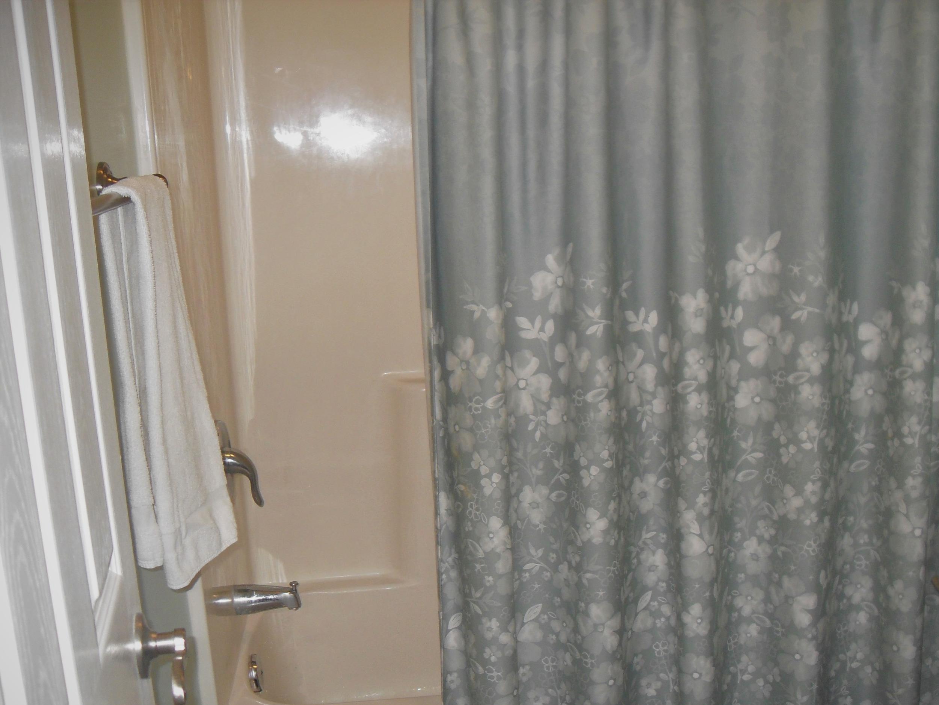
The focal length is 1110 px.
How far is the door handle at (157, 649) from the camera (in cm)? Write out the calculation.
Edges: (138, 613), (183, 704)
Actual size ≈ 10.5 cm
Size in pixels = sqrt((183 - 138)^2 + (704 - 613)^2) = 102 px
Distance = focal length * actual size / size in pixels = 1110 * 10.5 / 102 = 114.3 cm
